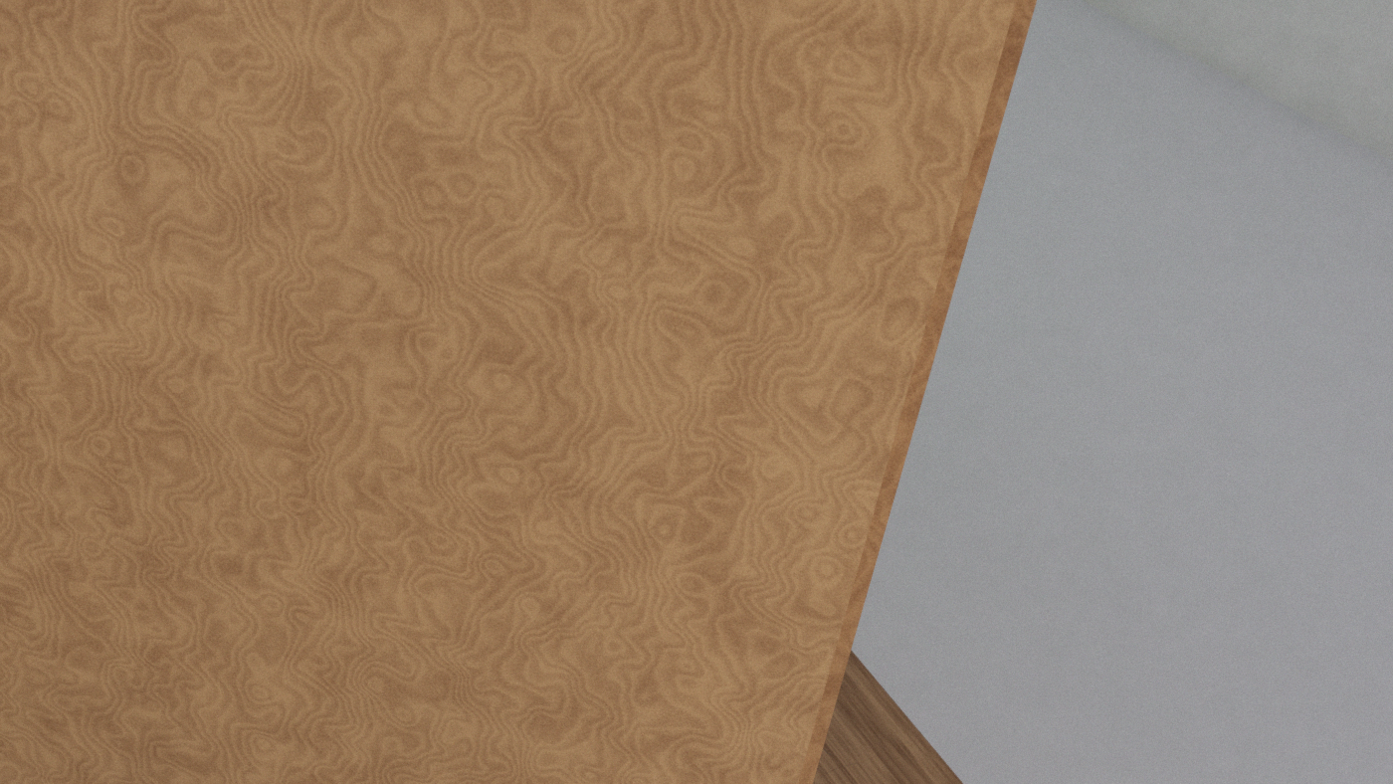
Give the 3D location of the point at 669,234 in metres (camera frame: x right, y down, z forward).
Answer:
(-0.005, -0.030, 0.372)

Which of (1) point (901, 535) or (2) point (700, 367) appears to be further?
(1) point (901, 535)

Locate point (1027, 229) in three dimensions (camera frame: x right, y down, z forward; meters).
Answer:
(0.476, -0.234, 2.811)

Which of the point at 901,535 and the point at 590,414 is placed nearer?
the point at 590,414

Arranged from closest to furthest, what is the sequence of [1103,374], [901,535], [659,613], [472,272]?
[472,272] < [659,613] < [901,535] < [1103,374]

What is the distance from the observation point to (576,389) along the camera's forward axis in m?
0.401

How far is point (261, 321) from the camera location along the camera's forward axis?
41.0 centimetres

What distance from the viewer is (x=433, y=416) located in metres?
0.415

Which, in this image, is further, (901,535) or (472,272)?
(901,535)

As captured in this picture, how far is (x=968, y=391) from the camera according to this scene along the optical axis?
250.6cm

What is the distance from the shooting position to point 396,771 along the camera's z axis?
49.2cm

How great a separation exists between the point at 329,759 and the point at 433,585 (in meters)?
0.076

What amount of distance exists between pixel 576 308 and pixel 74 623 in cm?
18.0

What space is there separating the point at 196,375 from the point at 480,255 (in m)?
0.080

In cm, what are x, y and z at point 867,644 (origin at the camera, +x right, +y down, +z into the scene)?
(18.7, 27.7, 214.2)

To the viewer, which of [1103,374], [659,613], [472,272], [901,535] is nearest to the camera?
[472,272]

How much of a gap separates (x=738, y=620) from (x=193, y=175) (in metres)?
0.150

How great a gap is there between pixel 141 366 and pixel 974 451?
204.7 cm

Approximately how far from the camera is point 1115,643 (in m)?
2.198

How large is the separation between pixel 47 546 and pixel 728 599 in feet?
0.555

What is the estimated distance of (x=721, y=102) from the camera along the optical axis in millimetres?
351

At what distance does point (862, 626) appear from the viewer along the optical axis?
7.092 feet

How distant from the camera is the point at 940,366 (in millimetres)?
2537
